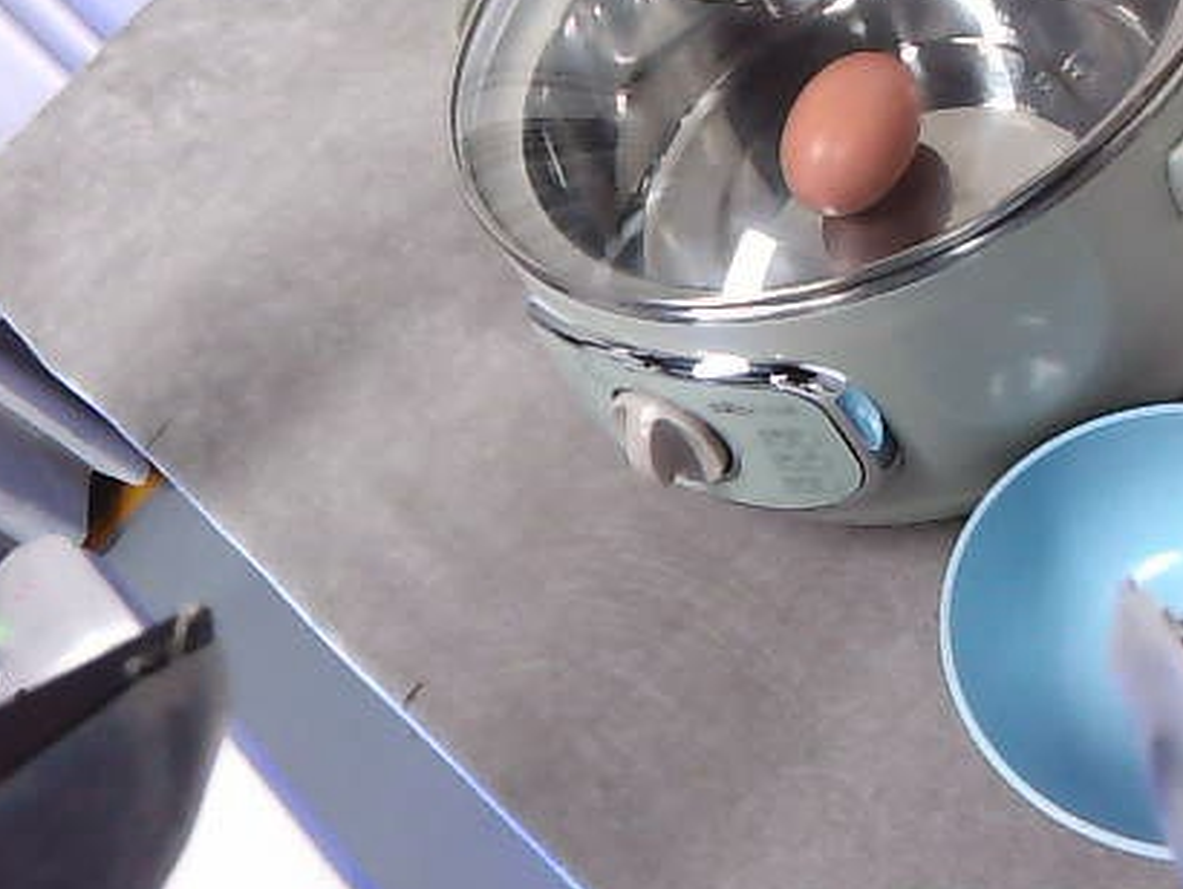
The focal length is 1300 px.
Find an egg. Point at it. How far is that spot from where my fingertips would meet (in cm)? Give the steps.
Where the fingertips would meet: at (682, 642), depth ≈ 13.4 cm
Egg: at (849, 134), depth ≈ 41.3 cm
Ahead = object depth − fingertip depth = 41.3 − 13.4 = 27.9 cm
Right of the fingertips ≈ 5.3 cm
Down from the fingertips ≈ -10.8 cm
Distance = √(ahead² + right² + down²) = √(27.9² + 5.3² + (-10.8)²) = 30.4 cm
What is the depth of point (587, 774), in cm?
42.9
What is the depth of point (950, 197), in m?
0.461
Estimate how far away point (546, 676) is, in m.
0.455
